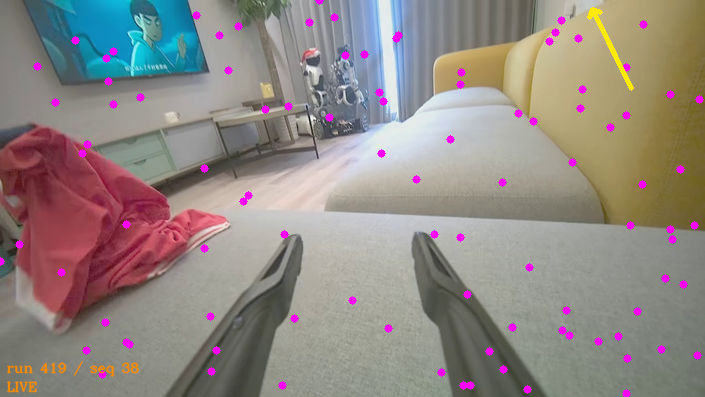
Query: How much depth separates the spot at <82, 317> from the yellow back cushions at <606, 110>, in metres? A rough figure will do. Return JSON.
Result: {"estimate_m": 0.20}
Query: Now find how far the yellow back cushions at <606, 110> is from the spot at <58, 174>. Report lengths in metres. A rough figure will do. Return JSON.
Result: {"estimate_m": 0.87}
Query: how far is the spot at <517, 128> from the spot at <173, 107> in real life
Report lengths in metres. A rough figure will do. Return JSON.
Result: {"estimate_m": 2.70}
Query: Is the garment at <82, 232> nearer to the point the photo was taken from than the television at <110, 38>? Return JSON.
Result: {"estimate": true}
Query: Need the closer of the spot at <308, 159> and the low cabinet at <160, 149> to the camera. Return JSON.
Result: {"estimate": "low cabinet at <160, 149>"}
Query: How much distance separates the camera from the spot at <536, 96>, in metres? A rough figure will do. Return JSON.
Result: {"estimate_m": 1.11}
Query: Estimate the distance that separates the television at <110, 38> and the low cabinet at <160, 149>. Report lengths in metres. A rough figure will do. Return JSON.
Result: {"estimate_m": 0.84}
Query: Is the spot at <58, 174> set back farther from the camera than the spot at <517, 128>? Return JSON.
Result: {"estimate": false}
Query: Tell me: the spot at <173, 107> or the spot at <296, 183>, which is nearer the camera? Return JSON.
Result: {"estimate": "spot at <296, 183>"}
